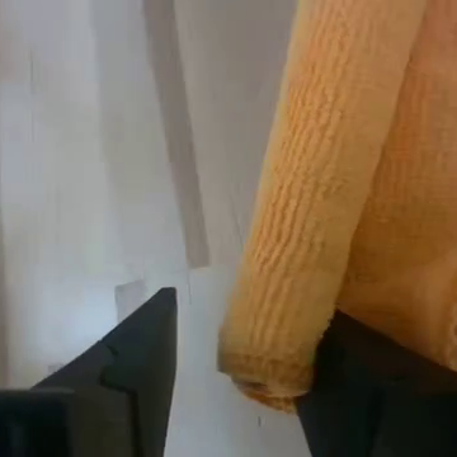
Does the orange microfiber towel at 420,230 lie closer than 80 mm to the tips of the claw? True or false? true
